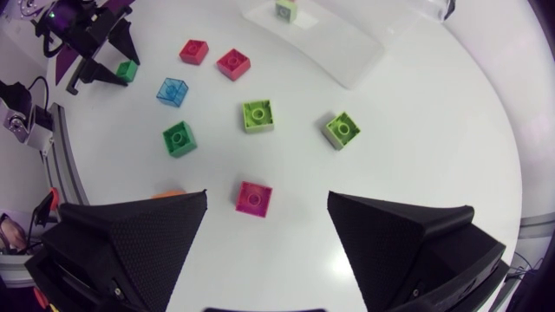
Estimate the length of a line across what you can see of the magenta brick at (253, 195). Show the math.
Physical size ≈ 3.2 cm
Edges: (249, 213), (257, 184)
Apparent size = √((257 − 249)² + (213 − 184)²) = 30 px
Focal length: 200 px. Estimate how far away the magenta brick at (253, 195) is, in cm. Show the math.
Depth = focal length × physical size / apparent size = 200 × 3.2 / 30 = 21.3 cm
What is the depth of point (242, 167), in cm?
22.3
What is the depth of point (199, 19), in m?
0.292
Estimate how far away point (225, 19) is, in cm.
28.8
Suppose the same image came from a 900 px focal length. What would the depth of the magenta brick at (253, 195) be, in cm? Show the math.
Depth = focal length × physical size / apparent size = 900 × 3.2 / 30 = 96.0 cm
